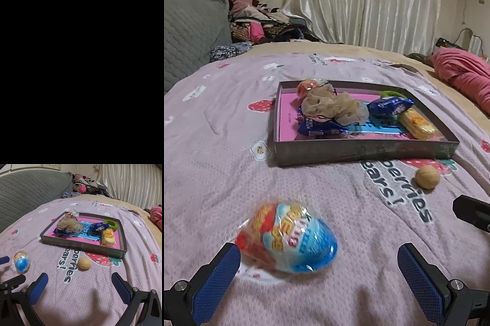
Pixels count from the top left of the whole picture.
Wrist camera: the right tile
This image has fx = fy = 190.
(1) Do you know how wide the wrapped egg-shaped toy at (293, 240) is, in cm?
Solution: 6.3 cm
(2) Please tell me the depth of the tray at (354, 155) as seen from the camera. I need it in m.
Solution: 0.246 m
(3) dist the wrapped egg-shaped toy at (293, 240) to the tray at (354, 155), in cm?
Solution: 16.2 cm
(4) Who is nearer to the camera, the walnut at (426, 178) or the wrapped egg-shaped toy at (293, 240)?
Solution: the wrapped egg-shaped toy
